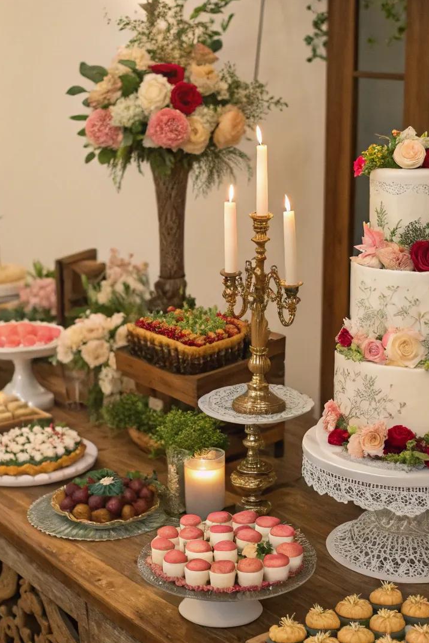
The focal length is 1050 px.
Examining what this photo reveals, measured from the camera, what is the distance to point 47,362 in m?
3.36

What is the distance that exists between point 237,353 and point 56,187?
2303 mm

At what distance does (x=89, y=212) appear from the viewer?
4477 mm

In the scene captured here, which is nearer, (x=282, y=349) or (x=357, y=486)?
(x=357, y=486)

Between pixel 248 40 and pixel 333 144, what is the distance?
21.0 inches

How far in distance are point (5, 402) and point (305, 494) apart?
93 cm

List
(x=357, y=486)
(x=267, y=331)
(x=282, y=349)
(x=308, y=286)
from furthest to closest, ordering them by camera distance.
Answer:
(x=308, y=286), (x=282, y=349), (x=267, y=331), (x=357, y=486)

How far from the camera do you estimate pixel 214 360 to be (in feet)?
8.43

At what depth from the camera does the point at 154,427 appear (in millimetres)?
2693

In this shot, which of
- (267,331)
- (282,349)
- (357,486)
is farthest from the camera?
(282,349)

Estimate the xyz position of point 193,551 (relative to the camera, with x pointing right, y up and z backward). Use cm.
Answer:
(-4, -40, -185)

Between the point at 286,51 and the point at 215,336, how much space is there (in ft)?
3.59

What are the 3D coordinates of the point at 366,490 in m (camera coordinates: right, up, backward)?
(0.27, -0.30, -1.90)

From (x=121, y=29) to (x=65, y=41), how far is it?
185 centimetres

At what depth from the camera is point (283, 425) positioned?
2692 millimetres

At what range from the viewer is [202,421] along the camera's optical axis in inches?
94.6

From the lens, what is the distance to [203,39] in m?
2.93

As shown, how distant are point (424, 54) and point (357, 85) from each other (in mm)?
297

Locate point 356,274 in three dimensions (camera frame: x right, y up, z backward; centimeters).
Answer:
(27, 9, -200)

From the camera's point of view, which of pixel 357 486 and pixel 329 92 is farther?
pixel 329 92

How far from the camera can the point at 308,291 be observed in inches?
131

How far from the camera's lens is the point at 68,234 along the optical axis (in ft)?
15.3
